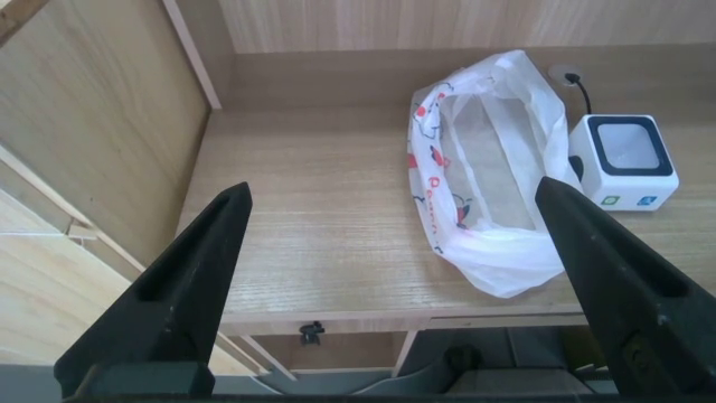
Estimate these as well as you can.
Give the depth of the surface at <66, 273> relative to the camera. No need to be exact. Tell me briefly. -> Approximately 42 cm.
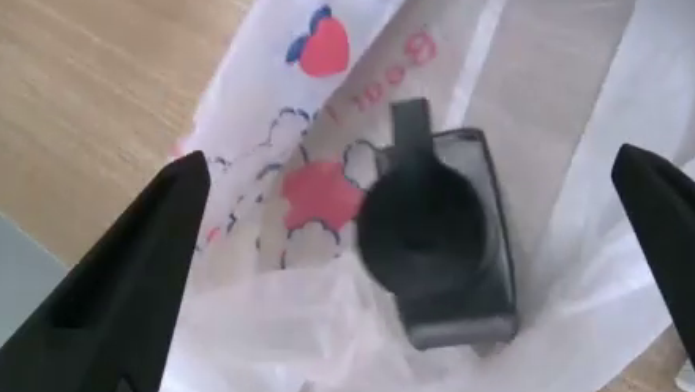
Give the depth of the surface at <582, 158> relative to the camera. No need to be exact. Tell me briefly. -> Approximately 22 cm.
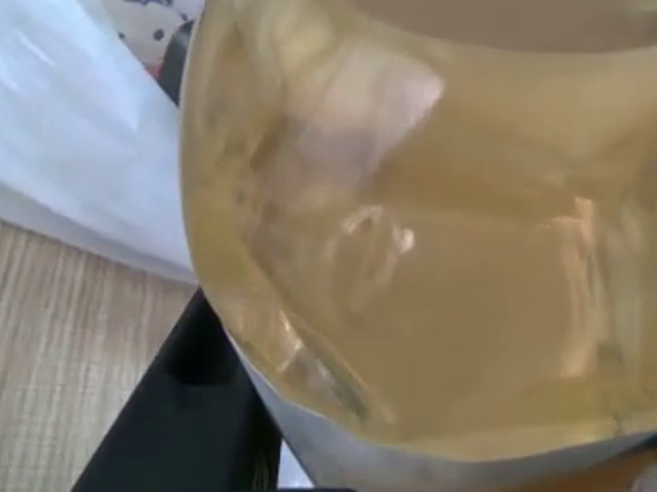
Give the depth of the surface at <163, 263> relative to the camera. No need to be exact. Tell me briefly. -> Approximately 27 cm.
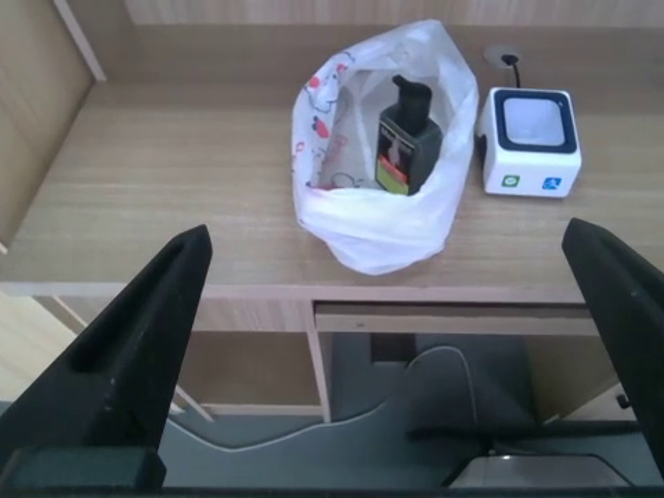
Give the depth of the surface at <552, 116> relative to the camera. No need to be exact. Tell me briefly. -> Approximately 51 cm.
